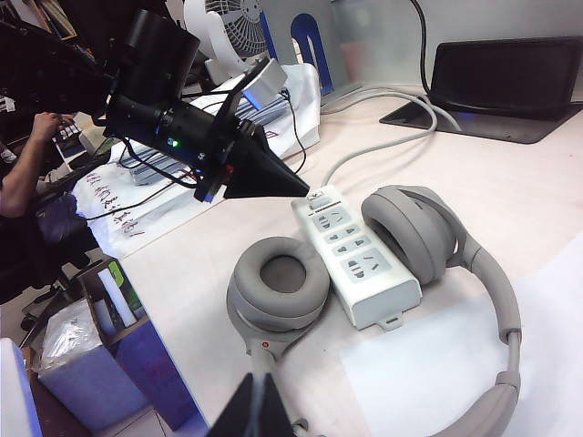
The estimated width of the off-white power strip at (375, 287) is 0.053 meters.
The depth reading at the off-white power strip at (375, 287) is 0.312 meters.
